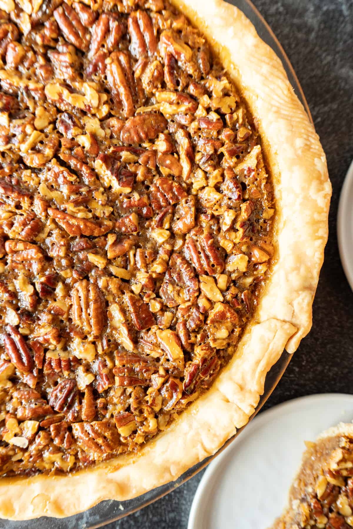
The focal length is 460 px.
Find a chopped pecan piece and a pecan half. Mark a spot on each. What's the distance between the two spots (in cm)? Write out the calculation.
Chopped pecan piece: pixel (78, 224), depth ≈ 21.1 cm
Pecan half: pixel (120, 81), depth ≈ 21.1 cm
Gap in the image plane ≈ 6.9 cm
Depth gap = 21.1 - 21.1 = 0.0 cm
Distance = sqrt(gap in the image plane^2 + depth gap^2) = sqrt(6.9^2 + 0.0^2) = 6.9 cm
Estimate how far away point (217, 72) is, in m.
0.222
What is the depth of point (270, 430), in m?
0.260
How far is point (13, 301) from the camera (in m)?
0.214
